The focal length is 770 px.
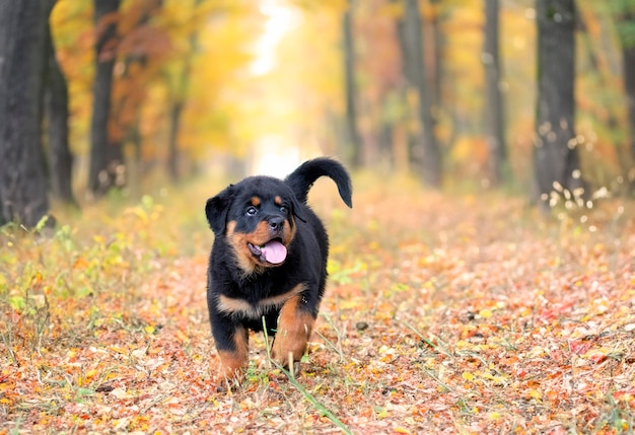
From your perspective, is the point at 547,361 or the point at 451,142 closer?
the point at 547,361

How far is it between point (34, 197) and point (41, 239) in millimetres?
910

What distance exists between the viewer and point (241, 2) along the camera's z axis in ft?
60.0

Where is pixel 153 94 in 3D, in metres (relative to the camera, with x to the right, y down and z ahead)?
(-5.50, -4.12, 25.70)

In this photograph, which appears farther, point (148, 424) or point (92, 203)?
point (92, 203)

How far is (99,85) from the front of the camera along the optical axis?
1585 centimetres

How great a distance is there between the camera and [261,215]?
503 centimetres

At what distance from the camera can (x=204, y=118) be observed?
1125 inches

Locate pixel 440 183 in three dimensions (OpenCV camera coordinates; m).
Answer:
(3.23, -0.90, 20.05)

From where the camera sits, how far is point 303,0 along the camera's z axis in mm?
16812

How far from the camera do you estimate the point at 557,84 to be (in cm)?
1180

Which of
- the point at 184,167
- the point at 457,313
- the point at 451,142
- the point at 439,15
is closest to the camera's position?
the point at 457,313

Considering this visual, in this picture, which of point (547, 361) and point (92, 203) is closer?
point (547, 361)

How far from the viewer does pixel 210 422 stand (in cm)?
473

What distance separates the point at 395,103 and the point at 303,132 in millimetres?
30526

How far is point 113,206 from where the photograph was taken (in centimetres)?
1415

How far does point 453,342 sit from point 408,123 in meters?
18.8

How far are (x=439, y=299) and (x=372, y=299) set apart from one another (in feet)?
2.21

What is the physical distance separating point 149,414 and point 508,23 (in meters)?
25.9

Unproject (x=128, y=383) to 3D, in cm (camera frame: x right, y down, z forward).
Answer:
(-134, 118, 543)

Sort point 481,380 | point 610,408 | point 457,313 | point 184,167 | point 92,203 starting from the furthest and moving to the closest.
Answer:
point 184,167 → point 92,203 → point 457,313 → point 481,380 → point 610,408

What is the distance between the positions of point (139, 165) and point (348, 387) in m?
17.2

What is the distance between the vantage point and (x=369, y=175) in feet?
77.6
